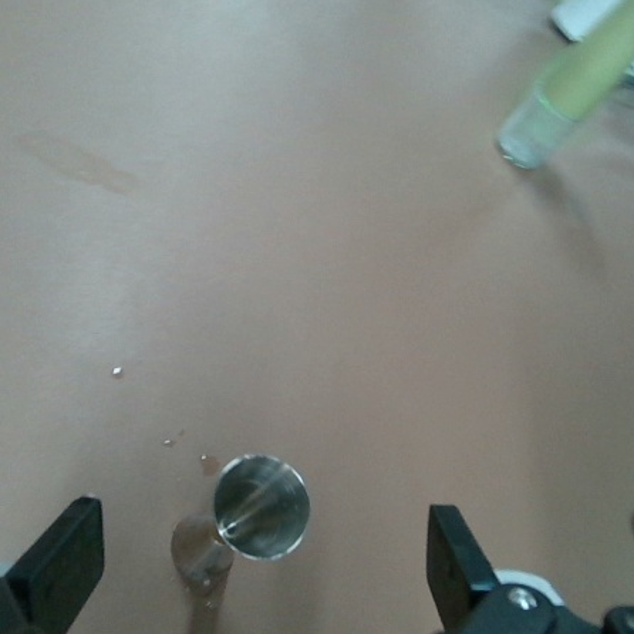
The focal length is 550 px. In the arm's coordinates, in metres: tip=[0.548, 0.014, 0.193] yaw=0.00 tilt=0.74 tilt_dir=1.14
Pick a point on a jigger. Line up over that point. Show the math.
Jigger: pixel (246, 519)
Going straight down, the gripper lands at: (165, 604)
Error right in the image: about 0.019 m
Error up in the image: about 0.025 m
Image right, in the arm's axes = (cos(yaw), sin(yaw)) = (cos(0.00), sin(0.00)) = (1.000, 0.000)
Image up, in the arm's axes = (-sin(yaw), cos(yaw)) = (0.000, 1.000)
Move = error right * image right + error up * image up = 0.019 * (1.000, 0.000) + 0.025 * (0.000, 1.000) = (0.019, 0.025) m
New position = tip + move = (0.548, 0.014) + (0.019, 0.025) = (0.567, 0.039) m
Distance to move = sqrt(0.019^2 + 0.025^2) = 0.031 m
Lined up to begin with (within 0.02 m)? 0.031 >= 0.02, so no
